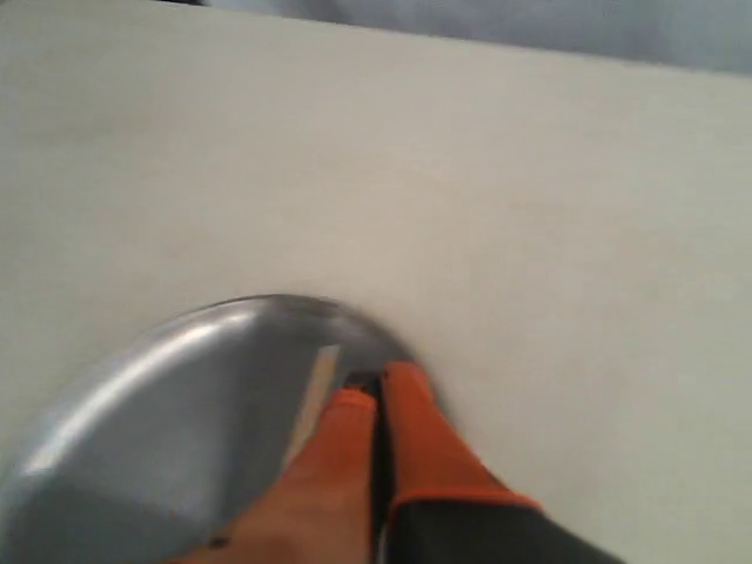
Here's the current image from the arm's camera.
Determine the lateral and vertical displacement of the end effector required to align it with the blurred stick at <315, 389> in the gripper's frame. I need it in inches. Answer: Left: 1.4 in, down: 4.9 in.
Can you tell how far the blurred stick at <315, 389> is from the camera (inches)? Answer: 13.9 in.
